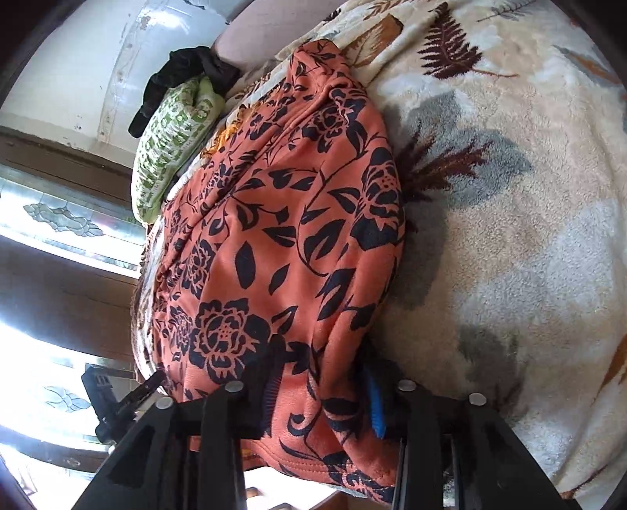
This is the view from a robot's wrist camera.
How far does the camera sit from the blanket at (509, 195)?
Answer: Depth: 87 millimeters.
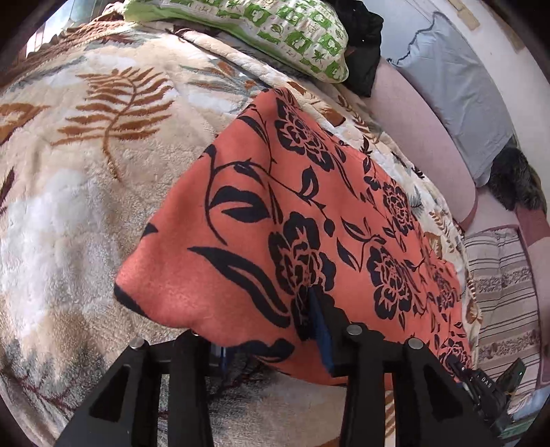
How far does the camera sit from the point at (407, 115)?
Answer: Depth: 417 millimeters.
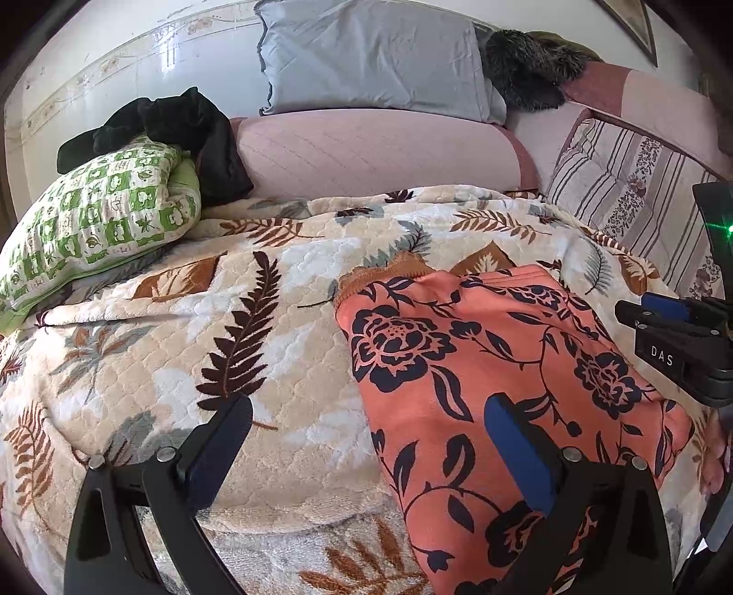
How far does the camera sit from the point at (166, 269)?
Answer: Depth: 321 millimeters.
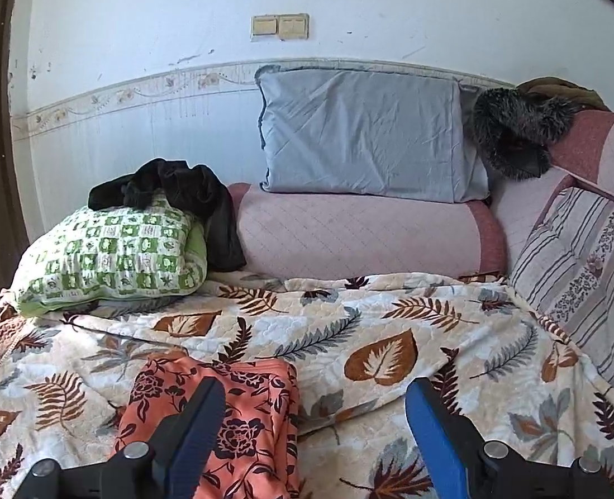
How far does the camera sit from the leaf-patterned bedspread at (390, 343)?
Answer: Depth: 620 millimeters.
